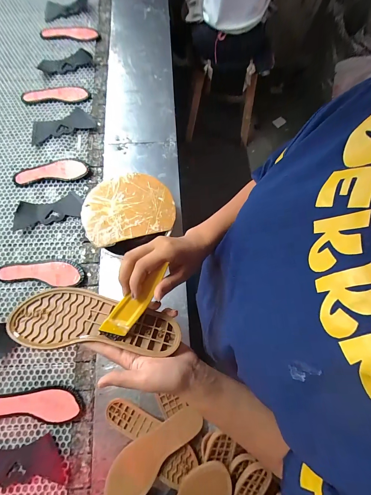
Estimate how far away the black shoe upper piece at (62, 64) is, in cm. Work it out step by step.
Edges: (39, 69), (91, 55)
Actual span ≈ 21.3 cm
Apparent span = √((91 − 39)² + (69 − 55)²) = 54 px
Focal length ≈ 240 px
Depth = focal length × actual span ÷ apparent span = 240 × 21.3 ÷ 54 = 94.7 cm
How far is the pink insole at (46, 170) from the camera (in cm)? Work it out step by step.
Edges: (14, 176), (89, 168)
Actual span ≈ 24.2 cm
Apparent span = √((89 − 14)² + (176 − 168)²) = 75 px
Depth = focal length × actual span ÷ apparent span = 240 × 24.2 ÷ 75 = 77.4 cm
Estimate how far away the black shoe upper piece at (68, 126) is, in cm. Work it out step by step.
Edges: (31, 139), (97, 122)
Actual span ≈ 23.4 cm
Apparent span = √((97 − 31)² + (139 − 122)²) = 68 px
Depth = focal length × actual span ÷ apparent span = 240 × 23.4 ÷ 68 = 82.6 cm
